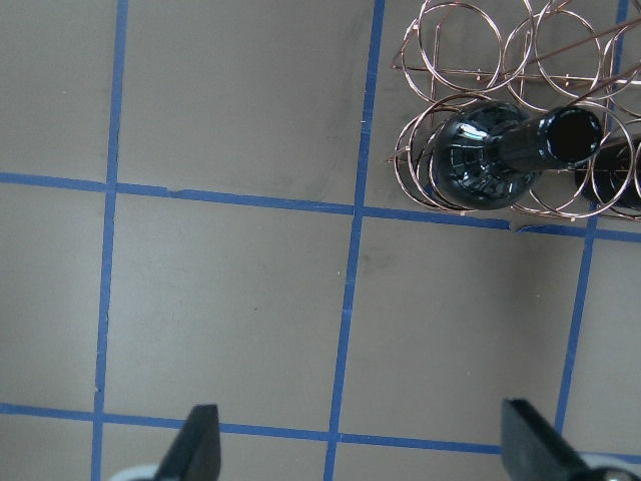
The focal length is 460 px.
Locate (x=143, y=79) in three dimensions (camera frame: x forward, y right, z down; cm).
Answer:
(44.5, -17.6, -15.2)

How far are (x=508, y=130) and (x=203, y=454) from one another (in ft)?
0.741

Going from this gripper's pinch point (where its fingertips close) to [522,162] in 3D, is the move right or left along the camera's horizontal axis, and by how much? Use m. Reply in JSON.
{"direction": "right", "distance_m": 0.091}

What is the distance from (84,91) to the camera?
445 mm

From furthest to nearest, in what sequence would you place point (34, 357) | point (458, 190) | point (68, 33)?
point (34, 357), point (68, 33), point (458, 190)

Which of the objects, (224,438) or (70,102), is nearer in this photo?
(70,102)

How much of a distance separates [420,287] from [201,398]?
0.253m

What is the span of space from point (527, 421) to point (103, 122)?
1.477 feet

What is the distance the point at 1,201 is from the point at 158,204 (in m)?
0.155

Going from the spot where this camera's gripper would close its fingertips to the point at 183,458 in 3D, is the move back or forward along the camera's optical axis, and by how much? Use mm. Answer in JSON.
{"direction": "back", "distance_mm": 47}

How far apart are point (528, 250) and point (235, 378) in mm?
327

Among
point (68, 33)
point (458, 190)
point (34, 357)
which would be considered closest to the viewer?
point (458, 190)

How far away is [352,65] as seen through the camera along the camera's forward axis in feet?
1.466

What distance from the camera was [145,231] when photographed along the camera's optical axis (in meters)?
0.460

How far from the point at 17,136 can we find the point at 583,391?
2.063 feet

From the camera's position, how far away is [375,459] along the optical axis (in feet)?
1.610

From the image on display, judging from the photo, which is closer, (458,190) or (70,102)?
(458,190)

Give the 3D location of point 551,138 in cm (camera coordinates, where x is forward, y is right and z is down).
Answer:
(20.7, 10.1, -4.4)

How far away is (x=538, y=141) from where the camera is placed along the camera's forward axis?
0.696 feet

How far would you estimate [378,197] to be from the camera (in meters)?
0.461

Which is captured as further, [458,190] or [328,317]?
[328,317]

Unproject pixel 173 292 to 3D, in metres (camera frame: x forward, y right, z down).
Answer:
(0.467, -0.154, 0.055)

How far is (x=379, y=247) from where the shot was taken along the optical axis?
18.36 inches

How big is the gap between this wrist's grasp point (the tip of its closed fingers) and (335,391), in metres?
0.337

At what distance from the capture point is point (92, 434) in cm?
48.2

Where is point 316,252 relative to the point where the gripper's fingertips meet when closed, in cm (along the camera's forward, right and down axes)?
(30.6, -2.0, -4.6)

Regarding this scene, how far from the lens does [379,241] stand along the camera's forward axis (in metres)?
0.466
